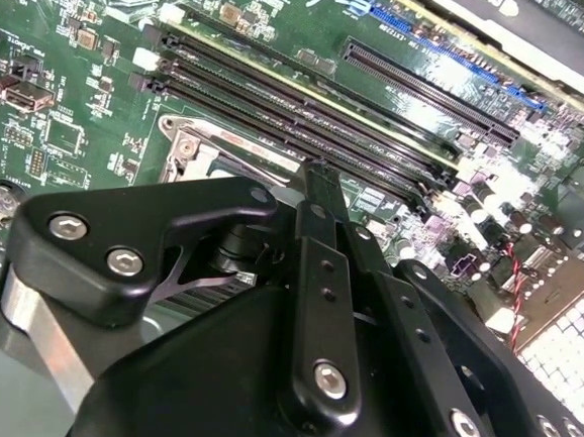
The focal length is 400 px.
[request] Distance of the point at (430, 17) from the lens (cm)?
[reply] about 10.1 cm
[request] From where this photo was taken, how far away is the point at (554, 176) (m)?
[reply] about 0.202 m
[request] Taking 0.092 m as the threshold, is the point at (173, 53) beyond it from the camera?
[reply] yes
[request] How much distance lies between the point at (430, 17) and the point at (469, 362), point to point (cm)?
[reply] about 8.8 cm
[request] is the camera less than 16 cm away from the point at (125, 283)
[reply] yes
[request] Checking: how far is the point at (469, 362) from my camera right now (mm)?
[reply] about 101 mm
